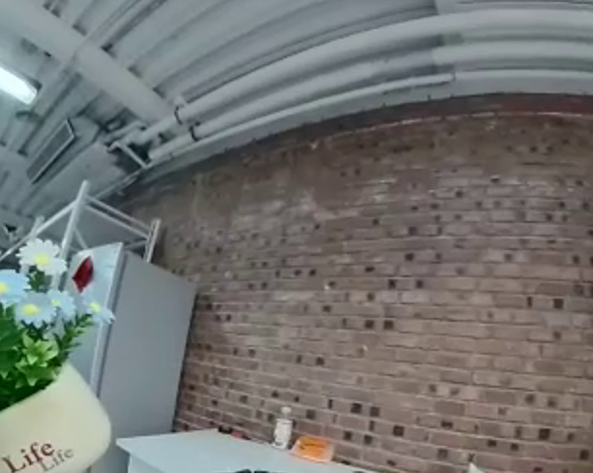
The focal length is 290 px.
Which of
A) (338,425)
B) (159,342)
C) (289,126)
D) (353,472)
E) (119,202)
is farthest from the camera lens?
(119,202)

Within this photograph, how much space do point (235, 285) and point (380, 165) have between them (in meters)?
0.955

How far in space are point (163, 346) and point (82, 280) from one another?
1.712ft

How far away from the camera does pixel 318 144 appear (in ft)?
5.676

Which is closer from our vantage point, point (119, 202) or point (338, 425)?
point (338, 425)

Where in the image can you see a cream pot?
(33, 437)

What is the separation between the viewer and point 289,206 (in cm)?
161.9

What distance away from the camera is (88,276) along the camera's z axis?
3.867ft

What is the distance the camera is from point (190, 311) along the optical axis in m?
1.520

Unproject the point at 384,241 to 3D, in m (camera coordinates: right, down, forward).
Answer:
(0.384, 0.012, 1.307)

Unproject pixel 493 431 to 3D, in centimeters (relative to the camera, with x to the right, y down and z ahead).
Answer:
(72.7, 61.6, 79.4)

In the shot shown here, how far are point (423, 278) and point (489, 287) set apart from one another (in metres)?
0.256

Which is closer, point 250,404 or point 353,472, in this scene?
point 353,472

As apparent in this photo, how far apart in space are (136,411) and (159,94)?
2.141 m

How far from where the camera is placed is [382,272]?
4.087 ft

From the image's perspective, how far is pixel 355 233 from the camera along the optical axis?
1.383m

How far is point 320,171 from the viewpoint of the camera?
5.366ft

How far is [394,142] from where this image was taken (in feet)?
4.990
